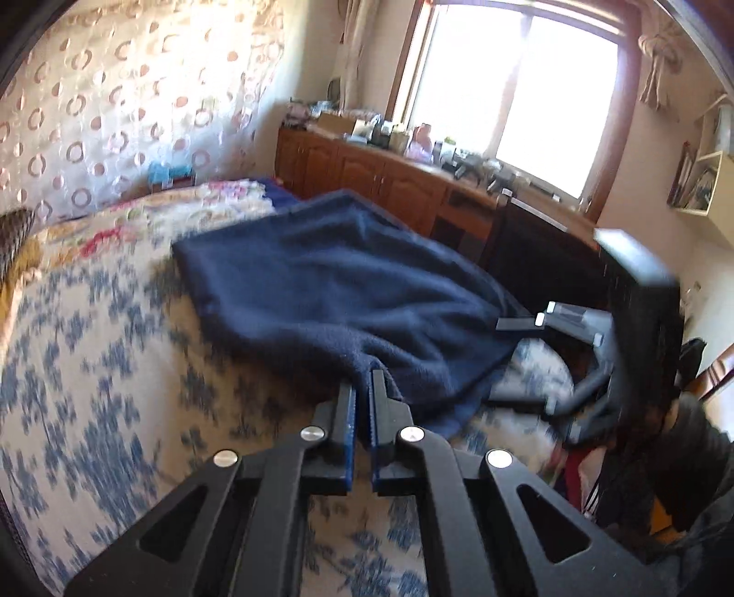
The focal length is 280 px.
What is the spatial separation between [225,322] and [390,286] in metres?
0.153

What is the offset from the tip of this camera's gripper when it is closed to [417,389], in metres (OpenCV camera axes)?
(0.034, 0.021, 0.045)

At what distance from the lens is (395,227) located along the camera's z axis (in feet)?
1.153

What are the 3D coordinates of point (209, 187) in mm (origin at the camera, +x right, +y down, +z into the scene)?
(-763, -574, 1142)

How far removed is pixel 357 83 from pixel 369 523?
2.348 m

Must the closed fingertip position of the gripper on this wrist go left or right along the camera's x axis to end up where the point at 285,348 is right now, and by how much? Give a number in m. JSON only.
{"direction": "left", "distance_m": 0.045}

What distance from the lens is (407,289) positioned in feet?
0.880

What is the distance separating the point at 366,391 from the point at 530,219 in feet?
2.527

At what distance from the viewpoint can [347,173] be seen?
157.7 cm

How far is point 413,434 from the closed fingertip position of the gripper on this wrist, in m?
0.056

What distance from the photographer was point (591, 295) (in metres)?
0.609

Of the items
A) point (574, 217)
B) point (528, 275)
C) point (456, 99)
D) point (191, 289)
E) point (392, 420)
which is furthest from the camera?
point (456, 99)

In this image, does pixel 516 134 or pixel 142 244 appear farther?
pixel 516 134

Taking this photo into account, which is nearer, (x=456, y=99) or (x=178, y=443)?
(x=178, y=443)

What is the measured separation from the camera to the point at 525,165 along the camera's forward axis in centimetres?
128.6

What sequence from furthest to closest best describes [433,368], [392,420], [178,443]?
[433,368] > [178,443] > [392,420]

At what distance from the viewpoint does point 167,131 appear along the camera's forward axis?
125.1 centimetres

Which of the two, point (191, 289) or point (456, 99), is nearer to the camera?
point (191, 289)

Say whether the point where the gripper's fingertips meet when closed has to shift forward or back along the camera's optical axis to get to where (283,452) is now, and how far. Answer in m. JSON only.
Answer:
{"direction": "back", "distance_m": 0.063}

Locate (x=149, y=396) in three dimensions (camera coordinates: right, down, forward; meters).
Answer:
(-0.154, 0.066, 0.149)

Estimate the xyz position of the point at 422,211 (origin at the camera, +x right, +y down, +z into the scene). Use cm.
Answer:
(28.6, -46.5, 133.1)

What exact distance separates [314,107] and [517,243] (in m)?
1.714

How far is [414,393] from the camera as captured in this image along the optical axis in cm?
17.4

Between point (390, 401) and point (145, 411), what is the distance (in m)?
0.171

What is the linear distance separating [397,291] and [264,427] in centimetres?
16.8

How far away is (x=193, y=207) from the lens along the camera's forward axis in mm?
961

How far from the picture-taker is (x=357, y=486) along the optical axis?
146mm
